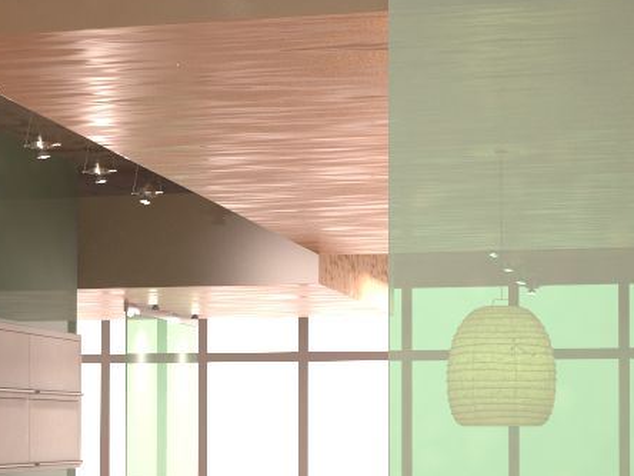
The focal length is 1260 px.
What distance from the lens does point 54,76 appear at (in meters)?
3.91

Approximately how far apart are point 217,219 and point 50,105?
12.0 feet

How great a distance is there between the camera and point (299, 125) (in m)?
4.44

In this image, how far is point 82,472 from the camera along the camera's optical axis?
12.6 m

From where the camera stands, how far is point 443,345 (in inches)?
79.3

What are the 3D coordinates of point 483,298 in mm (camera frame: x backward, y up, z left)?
(-2007, -95, -266)

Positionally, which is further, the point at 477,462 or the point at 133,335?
the point at 133,335

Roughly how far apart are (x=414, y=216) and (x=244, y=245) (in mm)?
5766

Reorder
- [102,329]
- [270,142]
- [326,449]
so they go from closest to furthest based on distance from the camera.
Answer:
[270,142] < [326,449] < [102,329]

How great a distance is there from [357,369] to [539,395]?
10.1 m

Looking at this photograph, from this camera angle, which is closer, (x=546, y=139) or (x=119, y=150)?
(x=546, y=139)

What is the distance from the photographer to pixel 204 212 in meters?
7.89

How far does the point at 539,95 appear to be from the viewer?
203 centimetres

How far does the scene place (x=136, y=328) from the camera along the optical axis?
8968mm

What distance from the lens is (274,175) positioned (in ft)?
17.4

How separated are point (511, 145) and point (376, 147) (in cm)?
274

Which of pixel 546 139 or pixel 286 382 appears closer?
pixel 546 139

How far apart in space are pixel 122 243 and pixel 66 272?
1.25 ft

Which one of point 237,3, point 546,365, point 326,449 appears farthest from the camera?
point 326,449

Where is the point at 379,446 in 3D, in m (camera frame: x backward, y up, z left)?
(-11.85, -1.97, -0.58)

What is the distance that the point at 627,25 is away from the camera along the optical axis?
201 cm

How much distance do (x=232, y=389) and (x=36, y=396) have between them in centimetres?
572

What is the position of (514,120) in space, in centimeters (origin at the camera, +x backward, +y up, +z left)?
(-204, 19, -32)
